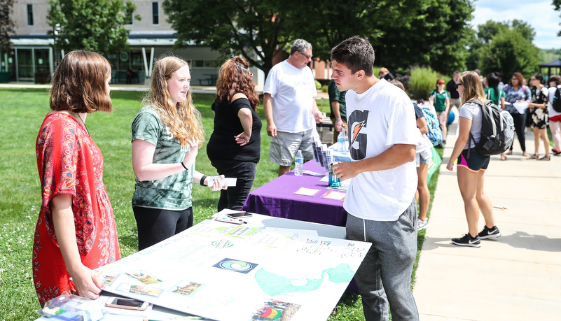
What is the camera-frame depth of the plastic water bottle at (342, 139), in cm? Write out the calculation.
Edge pixels: (342, 126), (342, 151)
Physical size across the view ≈ 30.6 cm
Size in the image = 151 − 126 = 25 px
Focal length ≈ 440 px
Distance from the camera = focal length × physical size / size in the image = 440 × 30.6 / 25 = 538.6 cm
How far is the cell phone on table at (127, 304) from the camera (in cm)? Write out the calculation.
Edge pixels: (107, 301), (148, 306)
Physical size across the view ≈ 16.7 cm
Size in the image = √((148 − 107)² + (306 − 301)²) = 41 px
Distance from the camera = focal length × physical size / size in the image = 440 × 16.7 / 41 = 179.2 cm
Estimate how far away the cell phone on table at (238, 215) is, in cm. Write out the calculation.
Edge pixels: (228, 216), (251, 214)
Physical size across the view ≈ 15.7 cm
Size in the image = √((251 − 228)² + (216 − 214)²) = 23 px
Distance from the camera = focal length × physical size / size in the image = 440 × 15.7 / 23 = 300.3 cm
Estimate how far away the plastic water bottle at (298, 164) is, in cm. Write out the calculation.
Edge pixels: (299, 149), (298, 175)
Physical size across the view ≈ 26.6 cm
Size in the image = √((299 − 298)² + (175 − 149)²) = 26 px
Distance from the camera = focal length × physical size / size in the image = 440 × 26.6 / 26 = 450.2 cm
